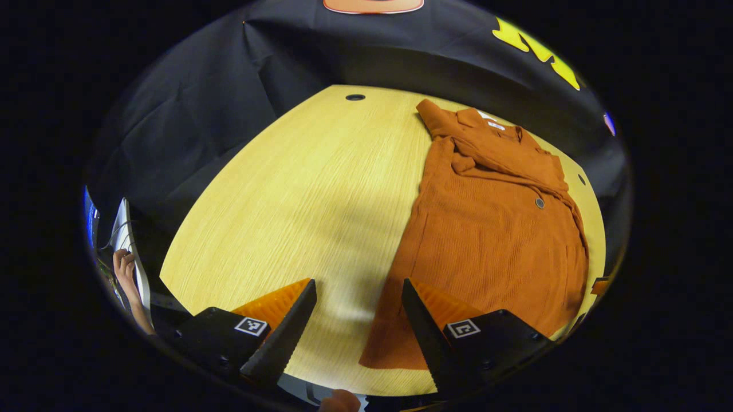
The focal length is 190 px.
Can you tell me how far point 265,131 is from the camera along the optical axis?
0.36 metres

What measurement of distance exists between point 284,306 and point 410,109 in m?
0.51

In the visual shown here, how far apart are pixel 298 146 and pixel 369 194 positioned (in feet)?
0.61

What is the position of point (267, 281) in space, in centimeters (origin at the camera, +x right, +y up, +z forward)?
(-11.6, -9.6, 17.9)

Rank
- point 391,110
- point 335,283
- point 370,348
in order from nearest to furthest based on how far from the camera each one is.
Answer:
1. point 370,348
2. point 335,283
3. point 391,110

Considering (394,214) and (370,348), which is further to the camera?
(394,214)

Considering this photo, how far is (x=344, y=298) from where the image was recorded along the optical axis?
0.17m

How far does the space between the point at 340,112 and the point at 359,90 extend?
201 mm

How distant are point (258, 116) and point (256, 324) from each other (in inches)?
29.89

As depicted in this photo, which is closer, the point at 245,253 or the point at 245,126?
the point at 245,253

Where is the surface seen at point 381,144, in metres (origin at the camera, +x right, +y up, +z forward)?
(0.029, 0.138, 0.315)

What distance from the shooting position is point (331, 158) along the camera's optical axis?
0.29 m

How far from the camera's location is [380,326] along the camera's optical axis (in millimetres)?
147

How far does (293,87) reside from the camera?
45.3cm

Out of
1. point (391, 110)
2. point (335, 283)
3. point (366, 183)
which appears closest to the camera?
point (335, 283)

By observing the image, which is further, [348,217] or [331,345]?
[348,217]

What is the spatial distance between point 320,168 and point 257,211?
12.4cm

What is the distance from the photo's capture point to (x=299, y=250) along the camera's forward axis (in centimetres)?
20.4

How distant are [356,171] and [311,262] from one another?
166 millimetres

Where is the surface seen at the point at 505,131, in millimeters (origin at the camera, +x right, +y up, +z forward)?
(382, 243, 342)

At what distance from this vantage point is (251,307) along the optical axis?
8.3 cm

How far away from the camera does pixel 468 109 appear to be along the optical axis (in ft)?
1.18

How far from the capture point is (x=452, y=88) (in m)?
0.40
